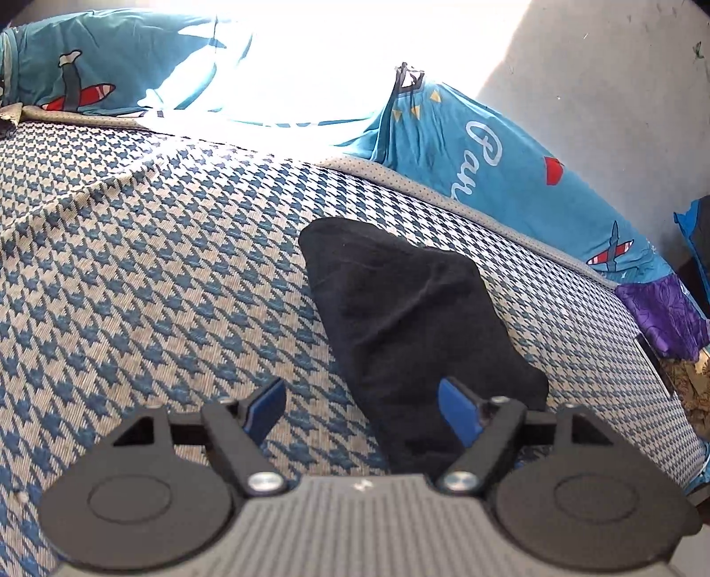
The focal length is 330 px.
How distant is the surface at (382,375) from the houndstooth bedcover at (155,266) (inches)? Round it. 7 in
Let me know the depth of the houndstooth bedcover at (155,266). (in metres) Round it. 0.22 m
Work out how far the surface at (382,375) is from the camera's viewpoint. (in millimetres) 205 mm
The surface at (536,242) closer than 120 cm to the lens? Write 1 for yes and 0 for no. 1
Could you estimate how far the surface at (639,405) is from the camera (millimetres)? 375 mm
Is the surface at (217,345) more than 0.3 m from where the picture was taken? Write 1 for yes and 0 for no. 0
